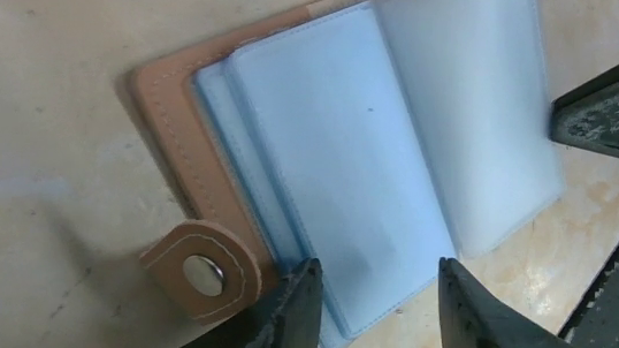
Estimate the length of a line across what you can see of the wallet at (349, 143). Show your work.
Actual size ≈ 10.1 cm
Edges: (302, 8), (404, 301)
Apparent size = sqrt((404 - 302)^2 + (301 - 8)^2) = 310 px
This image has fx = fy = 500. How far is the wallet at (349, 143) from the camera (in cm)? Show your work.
Depth = focal length * actual size / apparent size = 500 * 10.1 / 310 = 16.3 cm
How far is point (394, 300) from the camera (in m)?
0.169
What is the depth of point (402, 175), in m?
0.165
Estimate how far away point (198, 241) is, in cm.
11.4
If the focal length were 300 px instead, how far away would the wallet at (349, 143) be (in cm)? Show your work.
Depth = focal length * actual size / apparent size = 300 * 10.1 / 310 = 9.8 cm
